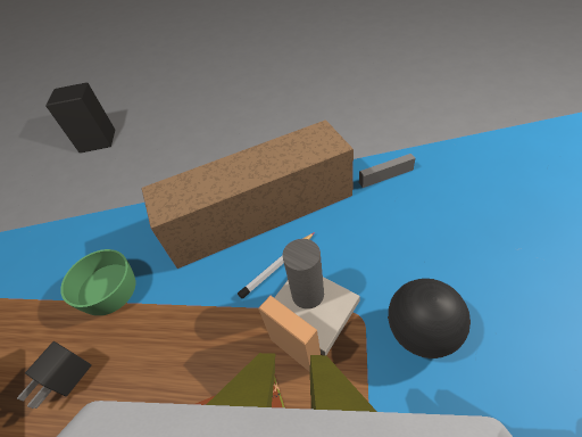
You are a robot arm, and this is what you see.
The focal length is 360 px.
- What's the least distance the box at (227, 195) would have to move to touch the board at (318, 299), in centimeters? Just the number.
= 6.2
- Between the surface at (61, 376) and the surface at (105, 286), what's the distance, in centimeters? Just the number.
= 9.4
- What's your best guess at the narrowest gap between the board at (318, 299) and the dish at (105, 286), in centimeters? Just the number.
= 13.6
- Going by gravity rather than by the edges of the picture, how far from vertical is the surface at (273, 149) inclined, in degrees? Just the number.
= 90
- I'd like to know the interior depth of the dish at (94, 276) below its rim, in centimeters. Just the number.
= 2.1
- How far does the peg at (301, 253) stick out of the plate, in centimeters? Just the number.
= 6.4
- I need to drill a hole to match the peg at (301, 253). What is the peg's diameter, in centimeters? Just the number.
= 3.0
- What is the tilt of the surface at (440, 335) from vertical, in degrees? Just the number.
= 40
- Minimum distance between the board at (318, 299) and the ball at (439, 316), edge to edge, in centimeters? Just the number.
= 3.1
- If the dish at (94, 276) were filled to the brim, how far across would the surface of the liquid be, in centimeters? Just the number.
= 6.0
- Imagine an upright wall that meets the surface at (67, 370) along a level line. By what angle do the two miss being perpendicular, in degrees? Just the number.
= 90
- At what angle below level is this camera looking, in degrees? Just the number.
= 49
